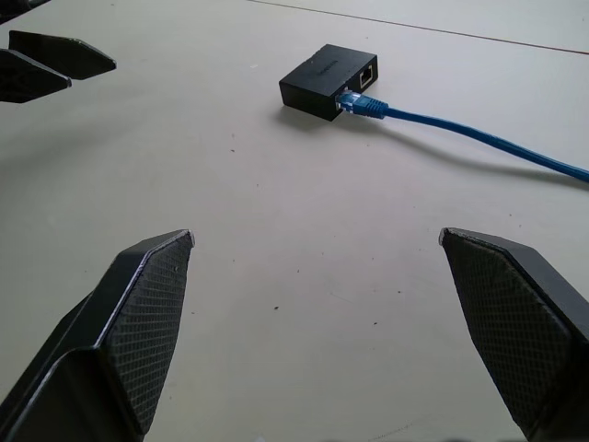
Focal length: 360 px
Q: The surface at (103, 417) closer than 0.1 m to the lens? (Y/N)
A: Y
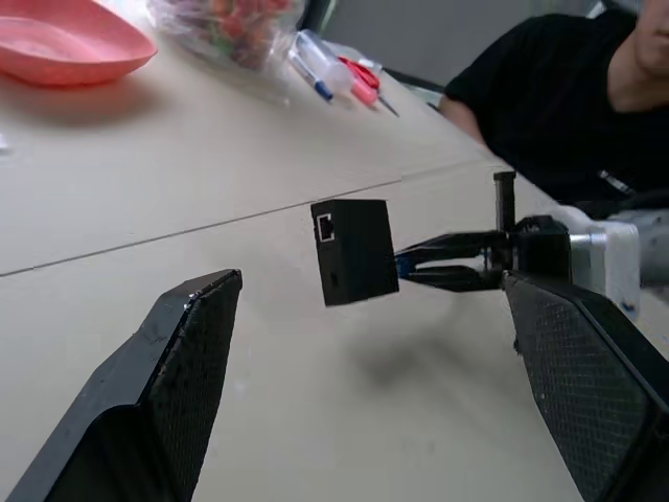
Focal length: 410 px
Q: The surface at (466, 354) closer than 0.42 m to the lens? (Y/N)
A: Y
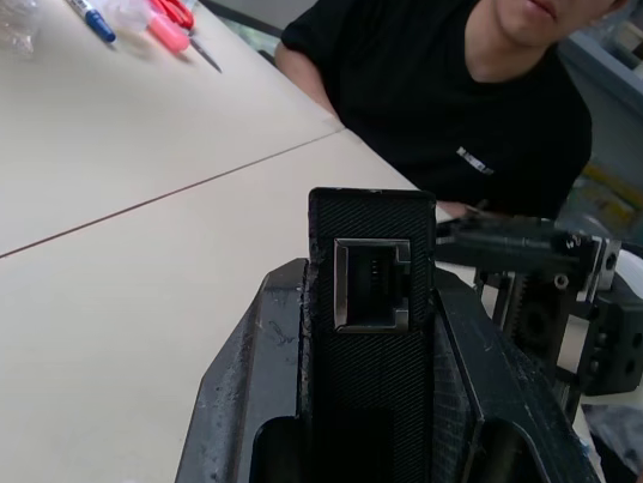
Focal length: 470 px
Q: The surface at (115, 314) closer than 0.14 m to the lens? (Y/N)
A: N
